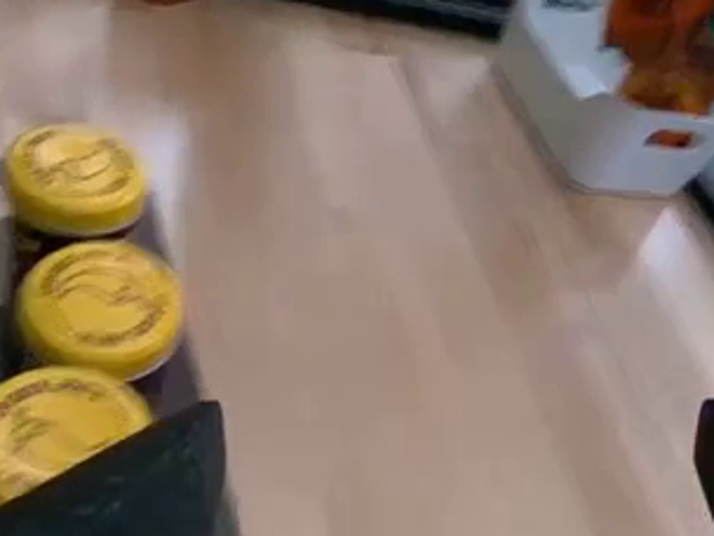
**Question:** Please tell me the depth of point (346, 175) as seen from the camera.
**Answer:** approx. 51.8cm

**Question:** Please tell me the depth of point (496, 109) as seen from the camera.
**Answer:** approx. 64.2cm

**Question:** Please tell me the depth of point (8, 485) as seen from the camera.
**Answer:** approx. 19.6cm

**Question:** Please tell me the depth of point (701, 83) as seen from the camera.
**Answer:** approx. 54.7cm

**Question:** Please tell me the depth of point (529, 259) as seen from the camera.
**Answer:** approx. 51.7cm

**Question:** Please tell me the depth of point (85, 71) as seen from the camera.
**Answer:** approx. 50.7cm

